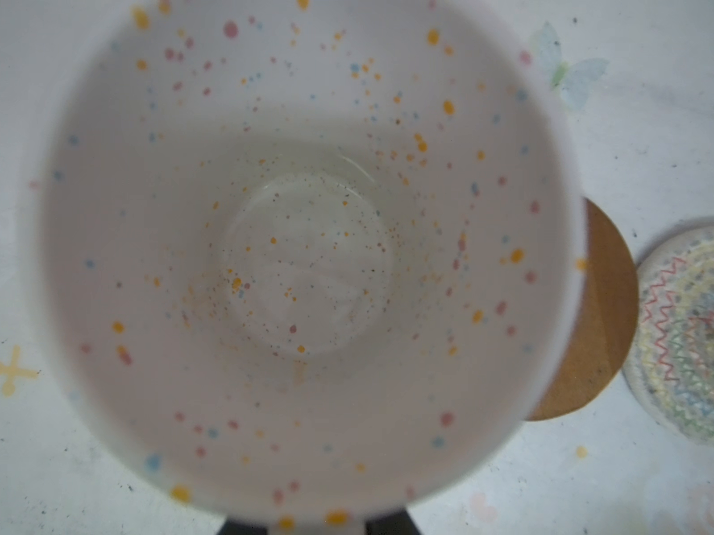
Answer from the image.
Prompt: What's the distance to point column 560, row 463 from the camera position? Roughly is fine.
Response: About 18 centimetres

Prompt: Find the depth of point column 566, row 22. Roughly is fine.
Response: About 17 centimetres

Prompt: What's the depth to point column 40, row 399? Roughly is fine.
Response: About 13 centimetres

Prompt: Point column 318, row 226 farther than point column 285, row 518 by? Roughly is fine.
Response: About 9 centimetres

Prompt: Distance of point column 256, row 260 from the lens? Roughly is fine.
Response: About 13 centimetres

